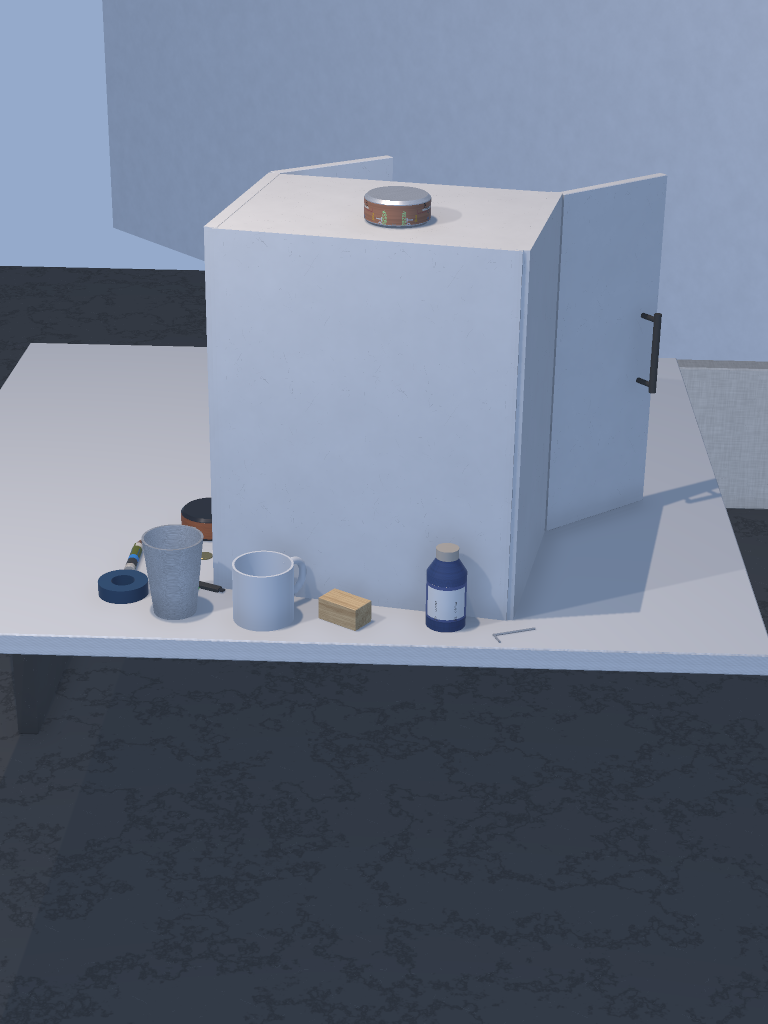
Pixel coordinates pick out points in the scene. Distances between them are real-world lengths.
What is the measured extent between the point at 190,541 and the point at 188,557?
0.059m

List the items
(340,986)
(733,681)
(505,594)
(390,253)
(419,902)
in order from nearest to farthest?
(390,253) → (505,594) → (340,986) → (419,902) → (733,681)

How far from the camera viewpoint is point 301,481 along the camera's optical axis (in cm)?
241.2

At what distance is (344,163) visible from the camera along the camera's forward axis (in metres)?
2.624

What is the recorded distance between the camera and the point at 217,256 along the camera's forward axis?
2313 millimetres

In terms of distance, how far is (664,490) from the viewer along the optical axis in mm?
2830

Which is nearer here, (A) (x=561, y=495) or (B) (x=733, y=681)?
(A) (x=561, y=495)

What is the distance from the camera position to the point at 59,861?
136.41 inches

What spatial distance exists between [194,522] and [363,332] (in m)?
0.469

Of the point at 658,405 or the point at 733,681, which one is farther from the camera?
the point at 733,681

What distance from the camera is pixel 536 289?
2317mm

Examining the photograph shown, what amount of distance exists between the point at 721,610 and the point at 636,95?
3.124m

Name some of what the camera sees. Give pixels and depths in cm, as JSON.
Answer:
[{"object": "bottle", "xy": [446, 590], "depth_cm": 236.8}, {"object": "mug", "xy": [265, 589], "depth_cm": 236.5}]

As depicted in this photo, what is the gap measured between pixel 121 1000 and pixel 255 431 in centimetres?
119.5

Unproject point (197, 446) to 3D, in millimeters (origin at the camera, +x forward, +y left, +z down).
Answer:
(2971, 301, -106)

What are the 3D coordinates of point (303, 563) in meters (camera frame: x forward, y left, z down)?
(2.446, 0.107, 0.068)

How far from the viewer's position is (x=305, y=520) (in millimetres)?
2433

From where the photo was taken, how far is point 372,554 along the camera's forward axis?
243.1cm
